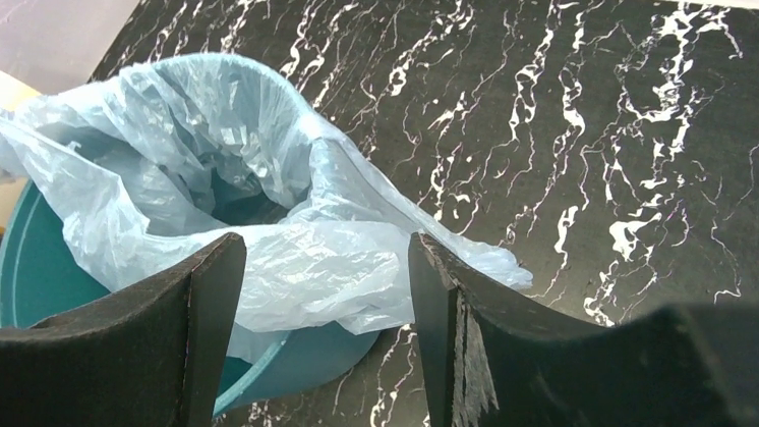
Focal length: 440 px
Query: How far is the trash bag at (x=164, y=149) from my fingertips? Use centimetres.
Result: My estimate: 22.8cm.
Query: How far ahead of your fingertips is the trash bin at (x=42, y=286), counting only the way the gripper faces? Use centimetres.
Result: Approximately 6.8cm.
Query: How far sideways must you move the gripper to be aligned with the trash bin at (x=42, y=286)? Use centimetres.
Result: 20.9cm left, more or less.
